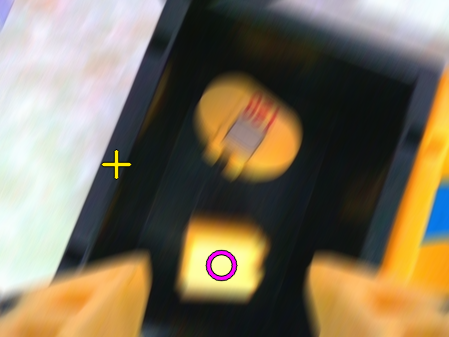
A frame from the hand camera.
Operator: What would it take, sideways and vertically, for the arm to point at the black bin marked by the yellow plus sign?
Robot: Left: 0.044 meters, then up: 0.021 meters
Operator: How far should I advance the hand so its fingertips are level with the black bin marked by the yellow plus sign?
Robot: Roughly 0.025 meters
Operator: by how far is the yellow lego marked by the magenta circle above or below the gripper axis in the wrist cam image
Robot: Down: 0.040 meters
